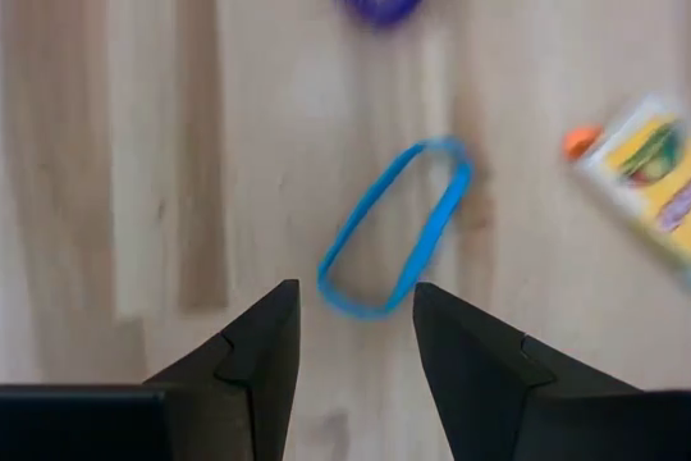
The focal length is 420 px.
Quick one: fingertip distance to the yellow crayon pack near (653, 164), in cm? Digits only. 12.1
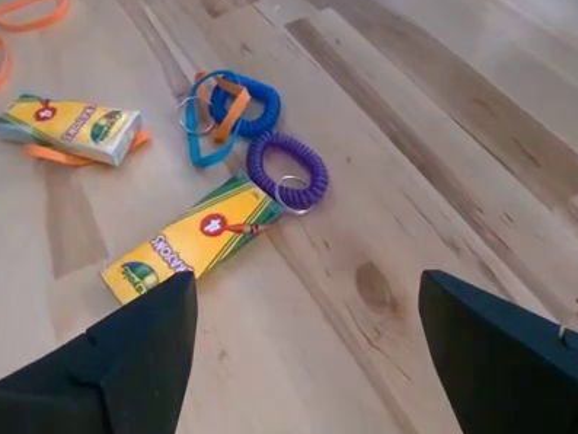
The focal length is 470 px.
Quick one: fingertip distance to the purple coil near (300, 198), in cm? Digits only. 16.3
